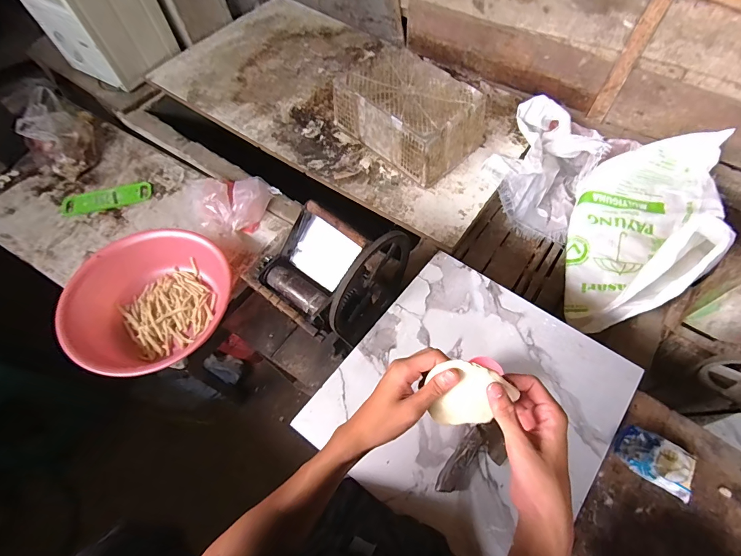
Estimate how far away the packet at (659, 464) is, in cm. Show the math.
Endpoints: (616, 437), (692, 482)
Physical span ≈ 15.7 cm
Span in pixels = sqrt((692 - 616)^2 + (482 - 437)^2) = 88 px
Focal length ≈ 360 px
Distance from the camera = focal length * physical span / span in pixels = 360 * 15.7 / 88 = 64.2 cm
